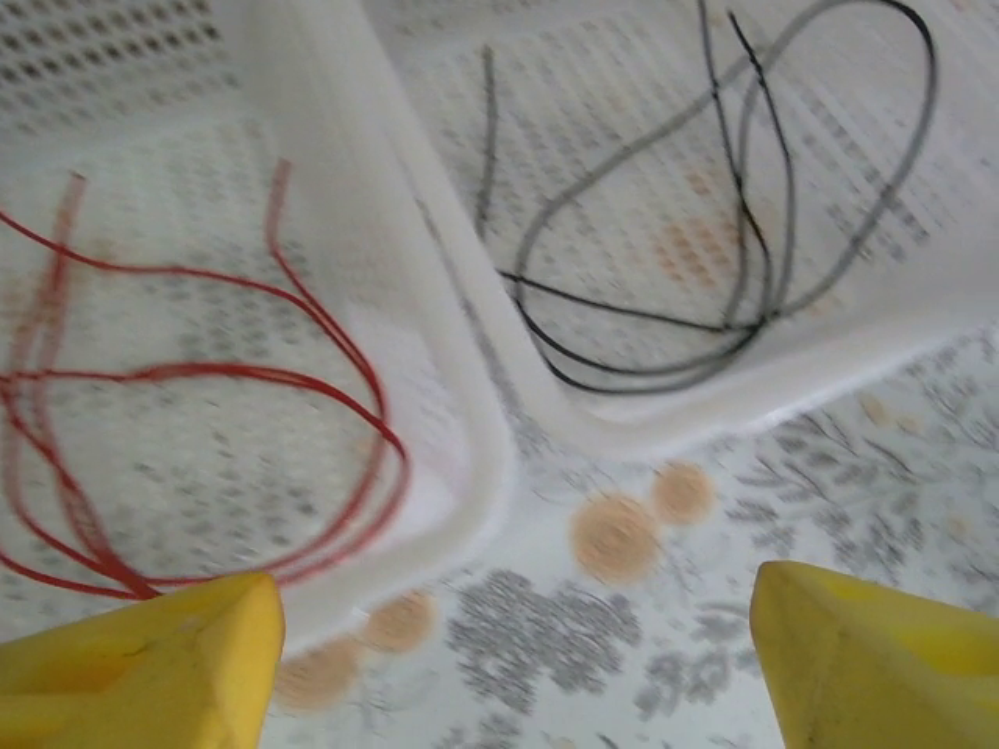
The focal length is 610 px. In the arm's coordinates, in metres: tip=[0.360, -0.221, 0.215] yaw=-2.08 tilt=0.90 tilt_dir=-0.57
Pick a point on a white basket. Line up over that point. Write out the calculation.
White basket: at (119, 92)
Going straight down, the gripper lands at: (482, 641)
Gap right in the image ≈ -0.209 m
Gap up in the image ≈ 0.286 m
Image right, in the arm's axes = (cos(yaw), sin(yaw)) = (cos(-2.08), sin(-2.08)) = (-0.487, -0.873)
Image up, in the arm's axes = (-sin(yaw), cos(yaw)) = (0.873, -0.487)
Move = gap right · image right + gap up · image up = -0.209 · (-0.487, -0.873) + 0.286 · (0.873, -0.487) = (0.351, 0.043) m
New position = tip + move = (0.360, -0.221) + (0.351, 0.043) = (0.711, -0.178) m
Distance to move = √(0.351² + 0.043²) = 0.354 m
Lined up to begin with (within 0.02 m)? 0.354 ≥ 0.02, so no
